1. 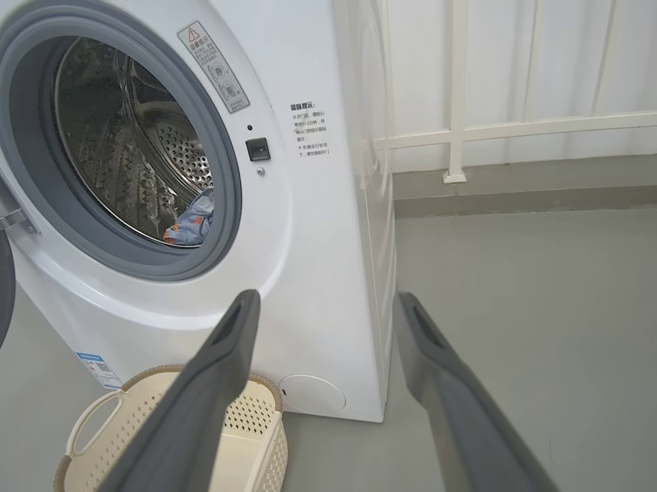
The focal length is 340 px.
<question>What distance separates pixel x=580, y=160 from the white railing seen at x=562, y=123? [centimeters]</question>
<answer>~17.8 centimetres</answer>
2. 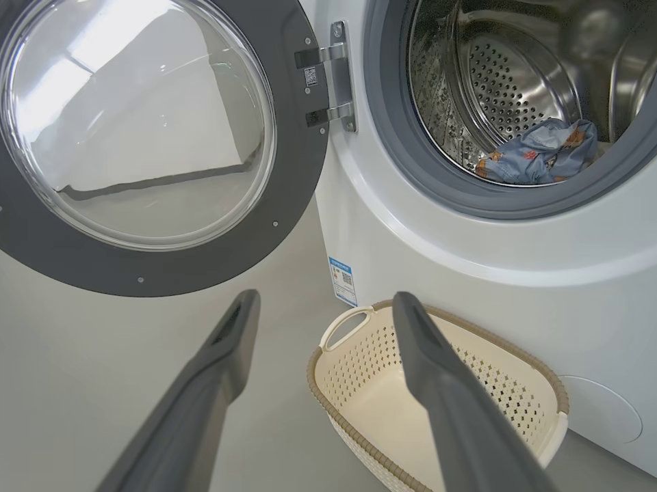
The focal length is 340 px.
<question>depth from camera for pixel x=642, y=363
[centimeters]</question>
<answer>~32.5 centimetres</answer>
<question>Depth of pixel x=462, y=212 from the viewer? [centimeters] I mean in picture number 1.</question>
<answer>~107.0 centimetres</answer>
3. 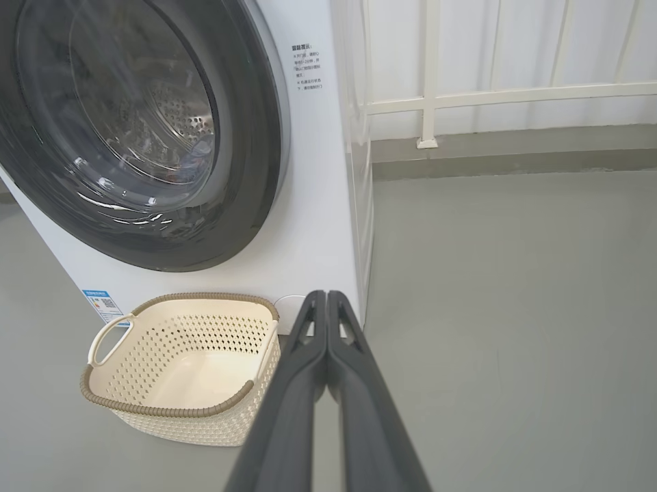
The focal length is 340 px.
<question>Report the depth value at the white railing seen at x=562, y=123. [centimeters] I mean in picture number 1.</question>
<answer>~99.7 centimetres</answer>
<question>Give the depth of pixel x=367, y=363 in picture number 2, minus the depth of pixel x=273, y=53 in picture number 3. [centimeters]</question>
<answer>19.4 centimetres</answer>
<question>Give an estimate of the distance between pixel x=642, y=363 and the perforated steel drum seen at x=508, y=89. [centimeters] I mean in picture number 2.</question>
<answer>~47.5 centimetres</answer>
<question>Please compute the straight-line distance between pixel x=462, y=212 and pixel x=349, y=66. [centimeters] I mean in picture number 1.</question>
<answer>~88.3 centimetres</answer>
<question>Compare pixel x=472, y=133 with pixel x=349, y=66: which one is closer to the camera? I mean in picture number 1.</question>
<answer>pixel x=349, y=66</answer>
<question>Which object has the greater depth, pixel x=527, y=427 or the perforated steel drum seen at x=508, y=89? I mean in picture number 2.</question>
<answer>the perforated steel drum seen at x=508, y=89</answer>
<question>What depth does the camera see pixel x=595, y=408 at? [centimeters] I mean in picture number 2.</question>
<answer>~38.6 centimetres</answer>
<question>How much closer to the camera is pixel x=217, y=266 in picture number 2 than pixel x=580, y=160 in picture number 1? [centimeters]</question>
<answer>62.0 centimetres</answer>
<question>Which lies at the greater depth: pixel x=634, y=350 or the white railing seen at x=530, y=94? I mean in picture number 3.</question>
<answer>the white railing seen at x=530, y=94</answer>
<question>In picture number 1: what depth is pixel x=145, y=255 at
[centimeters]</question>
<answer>~47.5 centimetres</answer>
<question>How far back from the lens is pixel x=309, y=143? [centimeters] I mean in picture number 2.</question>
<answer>~45.6 centimetres</answer>
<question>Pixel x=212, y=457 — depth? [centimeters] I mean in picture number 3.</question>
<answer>~47.5 centimetres</answer>
